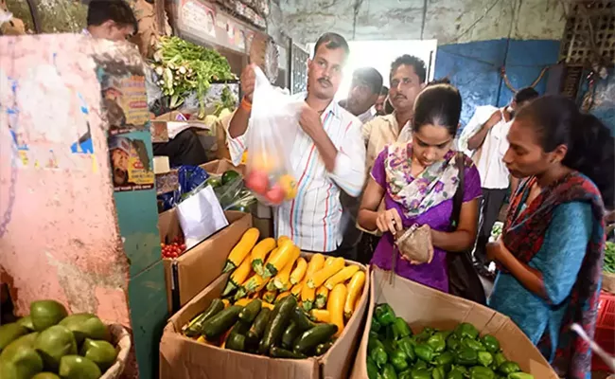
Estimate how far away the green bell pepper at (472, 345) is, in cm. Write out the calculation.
Endpoints: (461, 341), (486, 348)
Physical span ≈ 7.9 cm
Span in the image = √((486 − 461)² + (348 − 341)²) = 26 px
Focal length ≈ 340 px
Depth = focal length × physical span ÷ span in the image = 340 × 7.9 ÷ 26 = 103.3 cm
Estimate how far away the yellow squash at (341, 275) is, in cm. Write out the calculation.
Endpoints: (326, 287), (357, 265)
Physical span ≈ 13.7 cm
Span in the image = √((357 − 326)² + (287 − 265)²) = 38 px
Depth = focal length × physical span ÷ span in the image = 340 × 13.7 ÷ 38 = 122.6 cm
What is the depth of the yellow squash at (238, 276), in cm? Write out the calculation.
Endpoints: (251, 263), (221, 294)
Physical span ≈ 15.4 cm
Span in the image = √((251 − 221)² + (294 − 263)²) = 43 px
Depth = focal length × physical span ÷ span in the image = 340 × 15.4 ÷ 43 = 121.8 cm
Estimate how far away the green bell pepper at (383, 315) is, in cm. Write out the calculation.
Endpoints: (385, 303), (385, 325)
Physical span ≈ 7.7 cm
Span in the image = 325 − 303 = 22 px
Depth = focal length × physical span ÷ span in the image = 340 × 7.7 ÷ 22 = 119.0 cm
